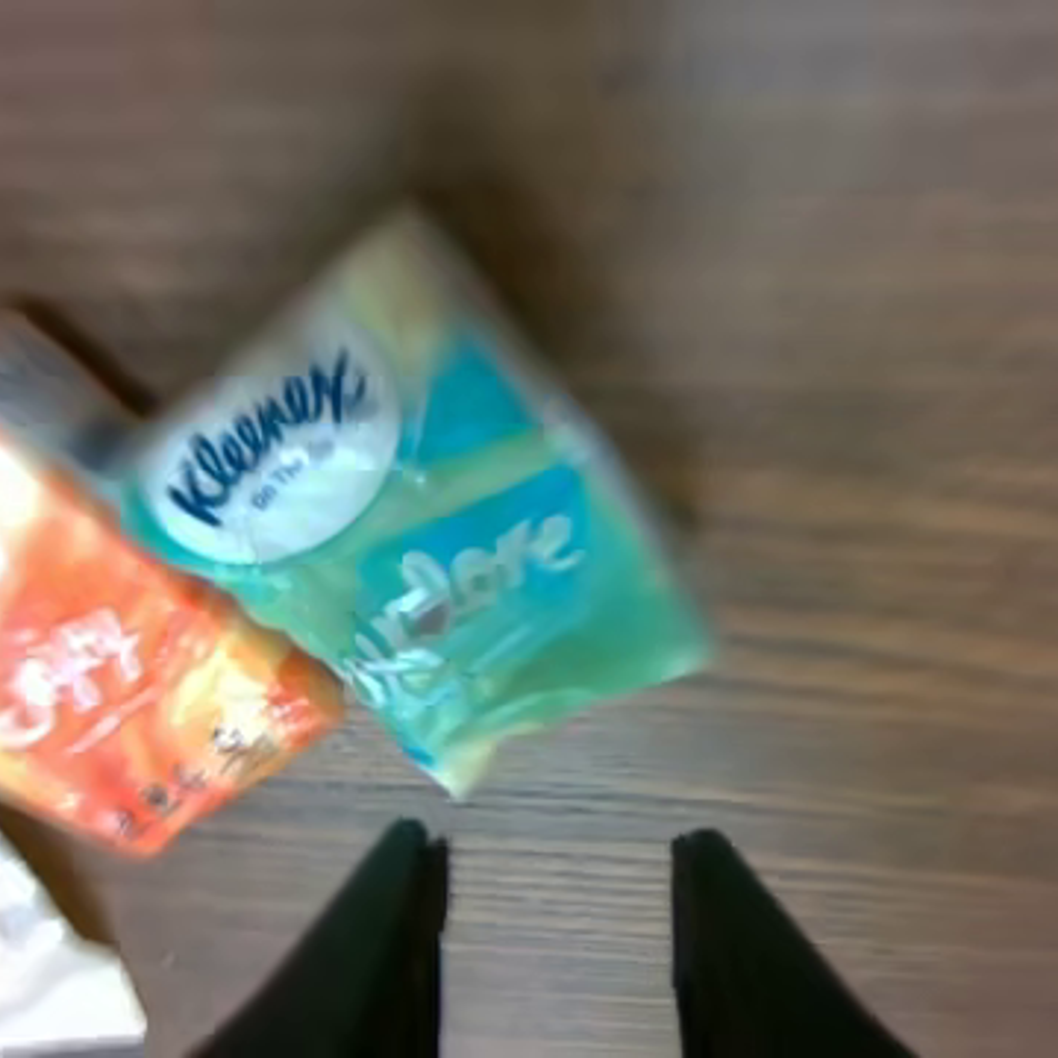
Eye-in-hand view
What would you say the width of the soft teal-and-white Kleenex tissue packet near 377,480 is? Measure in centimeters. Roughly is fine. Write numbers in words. seven centimetres
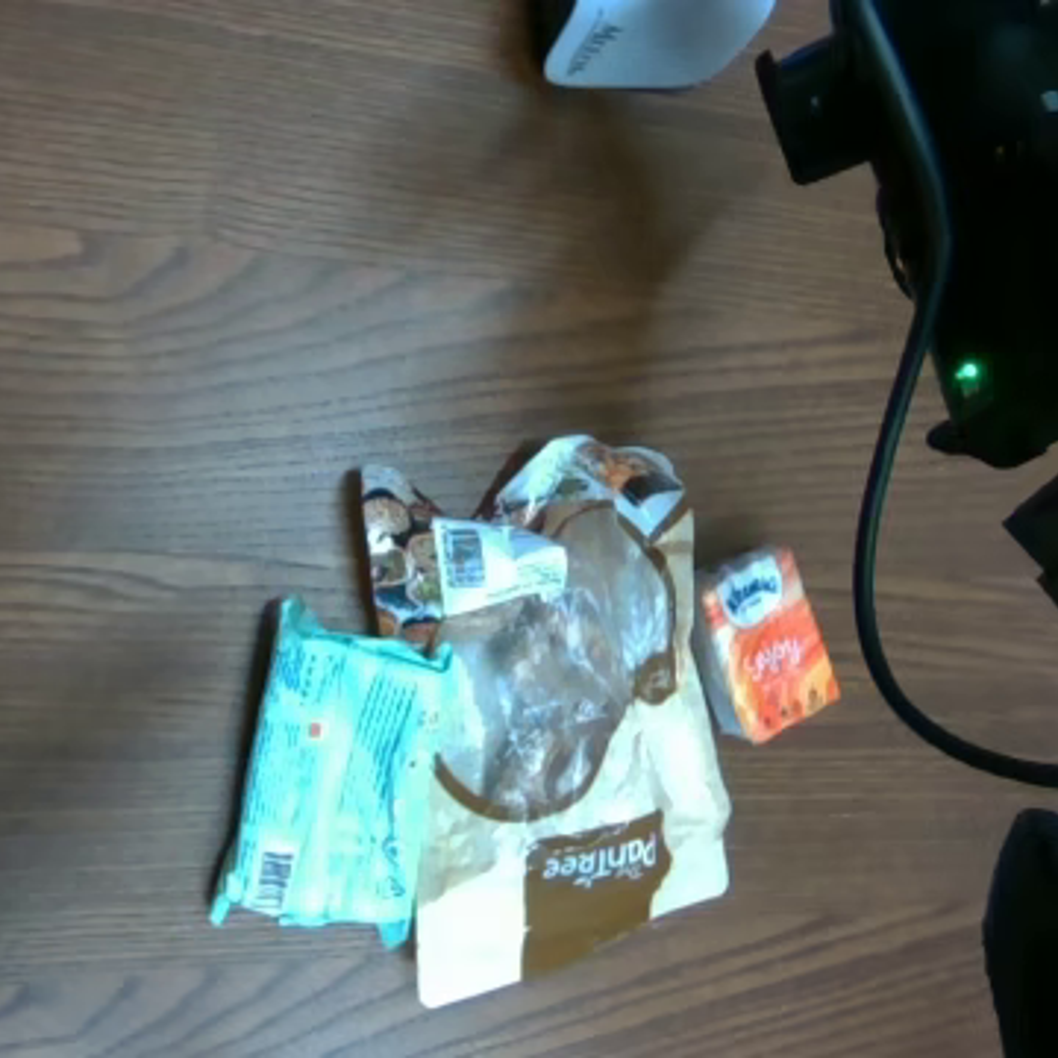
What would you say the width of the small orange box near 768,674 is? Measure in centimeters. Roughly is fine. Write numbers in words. six centimetres
